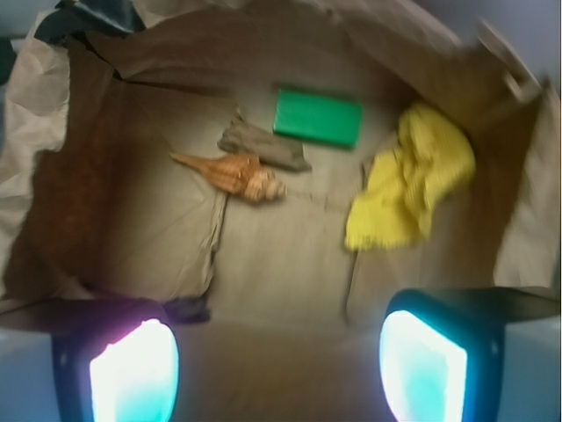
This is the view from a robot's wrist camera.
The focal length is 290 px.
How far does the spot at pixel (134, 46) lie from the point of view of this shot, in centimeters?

16.4cm.

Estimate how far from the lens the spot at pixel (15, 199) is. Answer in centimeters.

9.7cm.

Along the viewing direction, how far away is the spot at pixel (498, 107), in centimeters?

12.7cm.

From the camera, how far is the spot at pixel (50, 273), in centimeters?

13.5cm.

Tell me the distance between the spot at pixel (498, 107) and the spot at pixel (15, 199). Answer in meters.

0.207m.

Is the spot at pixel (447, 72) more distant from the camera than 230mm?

No.

